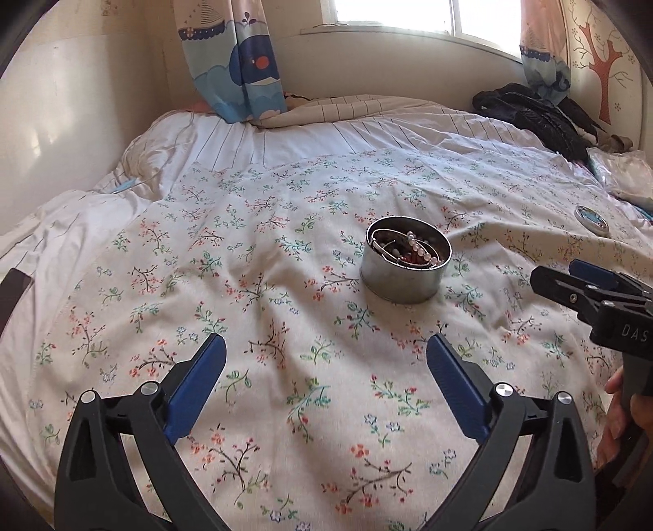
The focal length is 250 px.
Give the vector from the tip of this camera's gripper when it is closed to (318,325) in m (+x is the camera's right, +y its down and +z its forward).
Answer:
(-0.005, 0.021, 0.105)

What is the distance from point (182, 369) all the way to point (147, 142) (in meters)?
0.804

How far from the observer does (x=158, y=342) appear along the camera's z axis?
20.0 cm

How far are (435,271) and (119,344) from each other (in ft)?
1.079

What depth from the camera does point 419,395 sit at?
175 millimetres

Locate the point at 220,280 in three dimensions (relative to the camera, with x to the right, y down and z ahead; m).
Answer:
(-0.130, 0.018, 0.298)

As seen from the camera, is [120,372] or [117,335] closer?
[120,372]

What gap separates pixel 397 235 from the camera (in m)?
0.281

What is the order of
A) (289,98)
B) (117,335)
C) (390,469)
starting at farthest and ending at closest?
1. (289,98)
2. (117,335)
3. (390,469)

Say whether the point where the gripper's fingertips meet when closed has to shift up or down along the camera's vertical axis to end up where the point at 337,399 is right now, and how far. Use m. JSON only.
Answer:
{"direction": "down", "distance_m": 0.059}

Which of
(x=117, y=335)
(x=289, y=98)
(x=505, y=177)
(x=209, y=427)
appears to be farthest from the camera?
(x=289, y=98)

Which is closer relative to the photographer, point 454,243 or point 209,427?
point 209,427

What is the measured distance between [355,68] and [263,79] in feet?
1.341

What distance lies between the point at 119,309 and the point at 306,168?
1.522ft

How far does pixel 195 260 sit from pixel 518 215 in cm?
49.2

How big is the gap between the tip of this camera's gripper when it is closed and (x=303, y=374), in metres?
0.070

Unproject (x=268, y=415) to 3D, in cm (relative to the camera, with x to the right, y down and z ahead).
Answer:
(-4.4, 11.7, 17.0)

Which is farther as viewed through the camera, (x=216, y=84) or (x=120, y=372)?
(x=216, y=84)

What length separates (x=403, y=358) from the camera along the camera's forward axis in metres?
0.205

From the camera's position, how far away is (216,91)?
0.686 metres

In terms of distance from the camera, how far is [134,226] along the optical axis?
0.315m

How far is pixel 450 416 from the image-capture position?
0.496 feet

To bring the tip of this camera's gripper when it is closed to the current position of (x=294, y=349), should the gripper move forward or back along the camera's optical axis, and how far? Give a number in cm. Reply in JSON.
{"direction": "forward", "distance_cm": 6.8}

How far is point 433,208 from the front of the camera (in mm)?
356

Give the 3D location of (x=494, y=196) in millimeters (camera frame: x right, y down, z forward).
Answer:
(309, -127, 369)

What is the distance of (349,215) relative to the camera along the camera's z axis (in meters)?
0.365

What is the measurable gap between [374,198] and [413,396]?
300 mm
